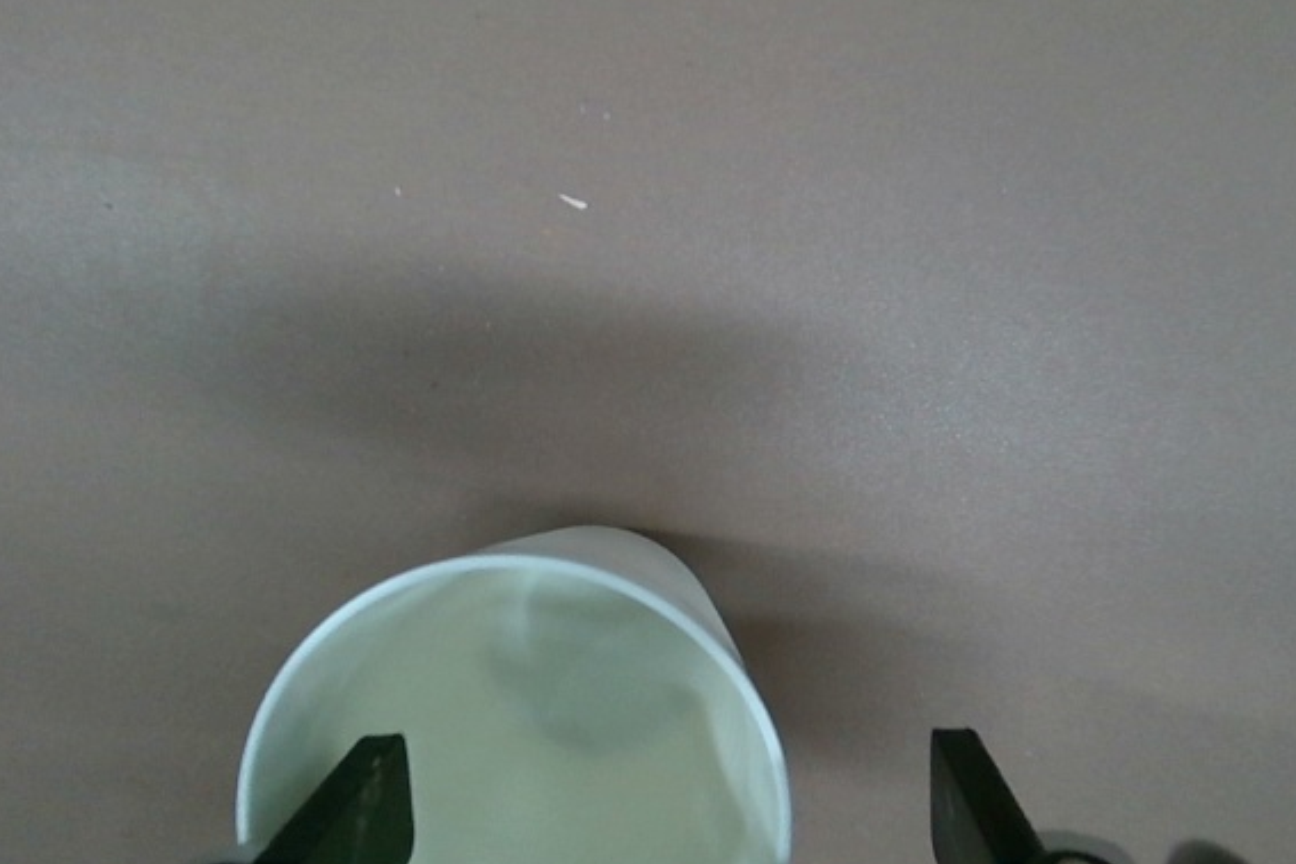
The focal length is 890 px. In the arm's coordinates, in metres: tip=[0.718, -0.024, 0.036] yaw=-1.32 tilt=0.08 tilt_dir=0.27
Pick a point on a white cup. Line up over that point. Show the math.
White cup: pixel (602, 819)
Going straight down, the gripper lands at: (678, 680)
Error right in the image ≈ -0.016 m
Error up in the image ≈ -0.025 m
Image right, in the arm's axes = (cos(yaw), sin(yaw)) = (cos(-1.32), sin(-1.32)) = (0.248, -0.969)
Image up, in the arm's axes = (-sin(yaw), cos(yaw)) = (0.969, 0.248)
Move = error right × image right + error up × image up = -0.016 × (0.248, -0.969) + (-0.025) × (0.969, 0.248) = (-0.028, 0.009) m
Target = tip + move = (0.718, -0.024) + (-0.028, 0.009) = (0.690, -0.015) m
Distance to move = √((-0.028)² + 0.009²) = 0.029 m
Lined up to begin with (within 0.02 m)? 0.029 ≥ 0.02, so no
